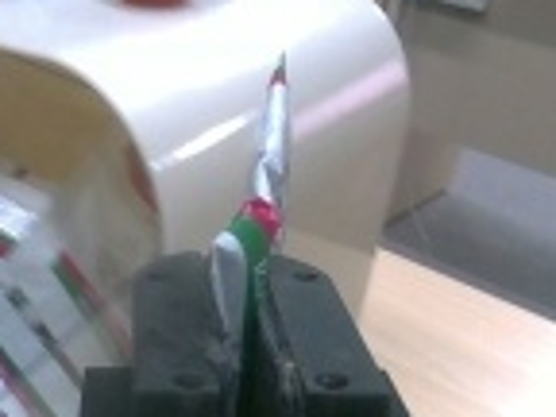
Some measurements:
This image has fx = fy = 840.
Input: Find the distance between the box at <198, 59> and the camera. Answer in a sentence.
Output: The distance from the camera to the box at <198, 59> is 0.23 m.
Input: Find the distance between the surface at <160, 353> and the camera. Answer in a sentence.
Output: The distance from the camera to the surface at <160, 353> is 0.08 m.
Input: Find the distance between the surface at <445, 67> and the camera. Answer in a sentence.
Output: The distance from the camera to the surface at <445, 67> is 1.69 m.
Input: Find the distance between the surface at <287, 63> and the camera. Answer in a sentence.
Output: The distance from the camera to the surface at <287, 63> is 0.25 m.
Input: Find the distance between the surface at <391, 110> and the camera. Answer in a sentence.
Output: The distance from the camera to the surface at <391, 110> is 0.31 m.
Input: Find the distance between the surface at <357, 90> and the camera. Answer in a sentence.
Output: The distance from the camera to the surface at <357, 90> is 0.29 m.
